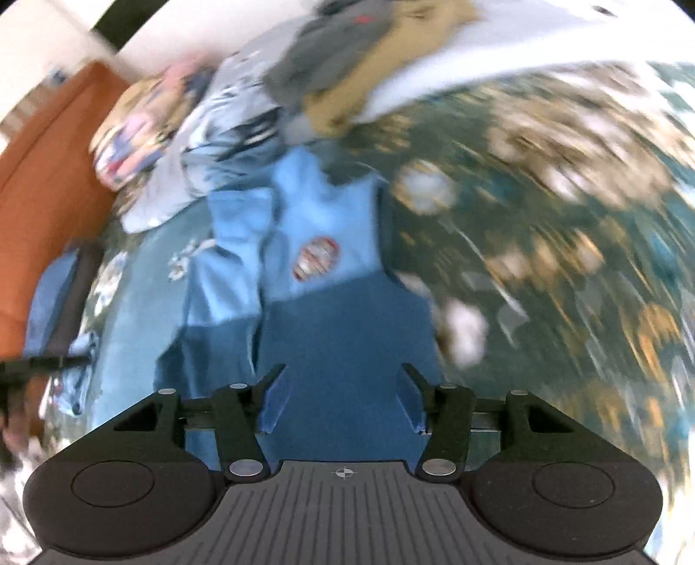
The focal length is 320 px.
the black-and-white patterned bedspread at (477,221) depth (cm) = Black-and-white patterned bedspread not found.
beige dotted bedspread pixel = Not found.
